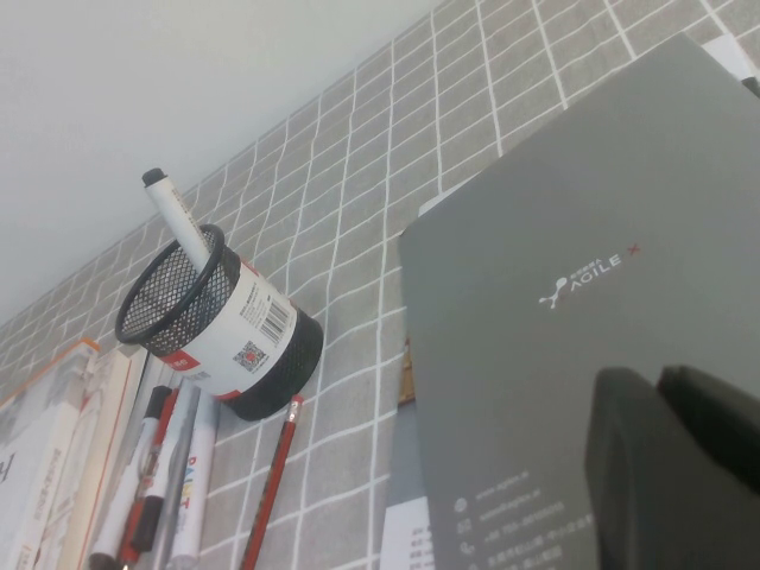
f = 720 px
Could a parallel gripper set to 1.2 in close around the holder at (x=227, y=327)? no
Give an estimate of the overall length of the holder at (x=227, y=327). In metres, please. about 0.118 m
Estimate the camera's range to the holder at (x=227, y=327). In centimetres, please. about 39.3 cm
